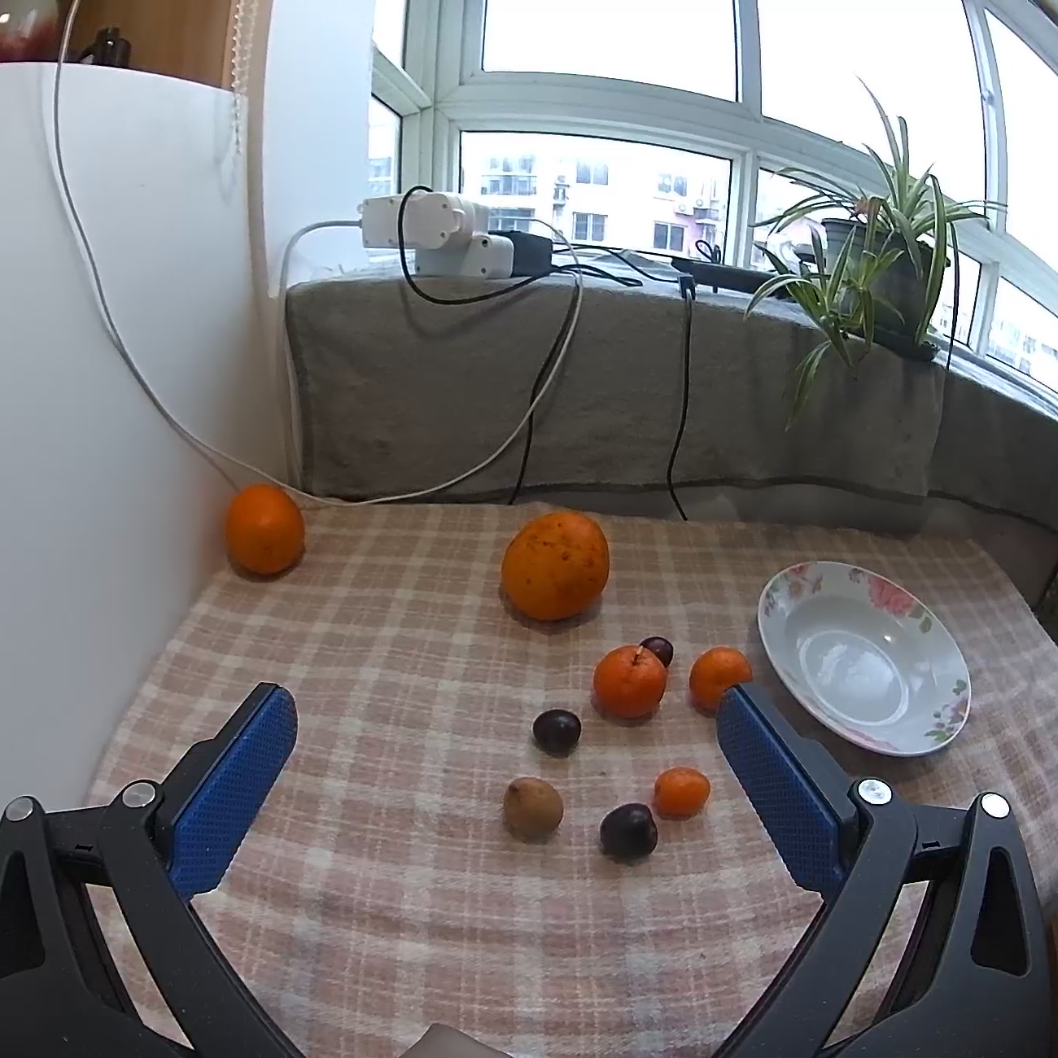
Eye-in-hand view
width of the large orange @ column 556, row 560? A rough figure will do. 3 inches
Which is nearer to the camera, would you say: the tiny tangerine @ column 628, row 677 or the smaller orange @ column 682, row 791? the smaller orange
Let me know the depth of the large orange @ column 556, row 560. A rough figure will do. 12 inches
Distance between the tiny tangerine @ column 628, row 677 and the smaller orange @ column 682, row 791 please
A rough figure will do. 3 inches
